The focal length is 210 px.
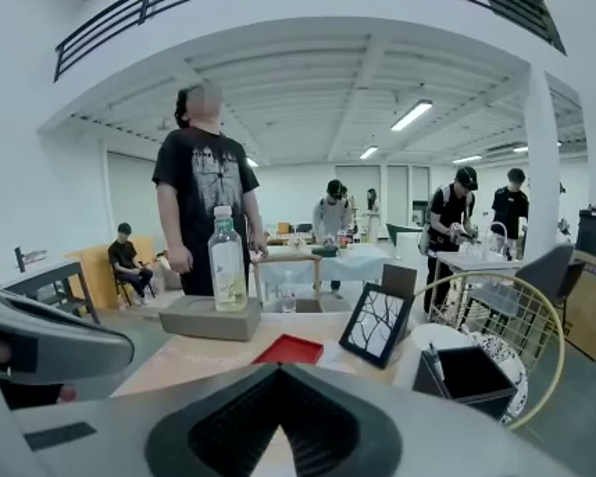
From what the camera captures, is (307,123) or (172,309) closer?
(172,309)

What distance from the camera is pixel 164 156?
74.8 cm

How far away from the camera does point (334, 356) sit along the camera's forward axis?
0.379 meters

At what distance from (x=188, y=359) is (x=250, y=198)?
2.822 feet

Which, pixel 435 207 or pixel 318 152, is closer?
pixel 435 207

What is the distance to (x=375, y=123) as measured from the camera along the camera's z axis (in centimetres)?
378.8

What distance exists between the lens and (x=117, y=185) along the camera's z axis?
272.1cm

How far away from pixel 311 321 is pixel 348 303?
2.070 meters

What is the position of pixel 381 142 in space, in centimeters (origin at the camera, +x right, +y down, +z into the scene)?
(205.4, -236.7, 483.3)

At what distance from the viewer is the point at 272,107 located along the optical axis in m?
3.031

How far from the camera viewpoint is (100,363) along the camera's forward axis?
0.092 metres

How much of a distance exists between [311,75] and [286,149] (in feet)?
9.595

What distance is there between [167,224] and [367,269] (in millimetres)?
1714

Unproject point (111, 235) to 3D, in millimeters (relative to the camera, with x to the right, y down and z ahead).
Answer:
(-2890, -97, 2589)

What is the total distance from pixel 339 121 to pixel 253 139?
1736 millimetres

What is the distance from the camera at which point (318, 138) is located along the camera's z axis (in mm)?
4511

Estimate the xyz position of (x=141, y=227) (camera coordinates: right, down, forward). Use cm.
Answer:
(-281.7, -24.6, 322.1)

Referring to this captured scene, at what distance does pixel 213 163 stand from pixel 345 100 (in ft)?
9.705

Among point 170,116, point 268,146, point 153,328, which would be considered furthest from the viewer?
point 268,146

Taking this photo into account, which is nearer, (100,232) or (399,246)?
(100,232)

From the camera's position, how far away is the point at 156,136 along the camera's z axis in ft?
10.656

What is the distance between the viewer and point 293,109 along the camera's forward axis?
3.142 meters

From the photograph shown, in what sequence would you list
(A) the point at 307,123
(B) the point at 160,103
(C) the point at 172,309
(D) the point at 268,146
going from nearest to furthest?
(C) the point at 172,309
(B) the point at 160,103
(A) the point at 307,123
(D) the point at 268,146
